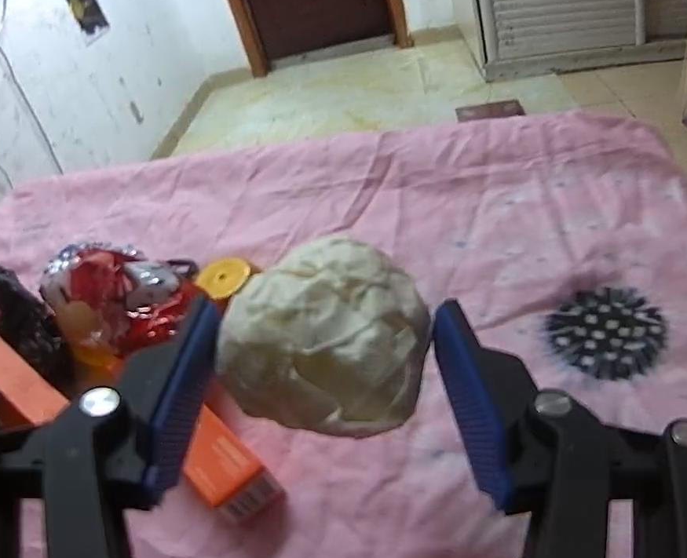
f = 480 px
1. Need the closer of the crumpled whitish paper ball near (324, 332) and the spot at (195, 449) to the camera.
crumpled whitish paper ball near (324, 332)
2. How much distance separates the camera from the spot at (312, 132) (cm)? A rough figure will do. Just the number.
194
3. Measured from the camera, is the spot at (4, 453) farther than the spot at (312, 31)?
No
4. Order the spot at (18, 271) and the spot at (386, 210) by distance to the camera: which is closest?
spot at (386, 210)
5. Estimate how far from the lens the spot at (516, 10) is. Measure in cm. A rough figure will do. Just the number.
164
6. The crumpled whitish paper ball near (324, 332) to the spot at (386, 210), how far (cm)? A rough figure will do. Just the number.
17
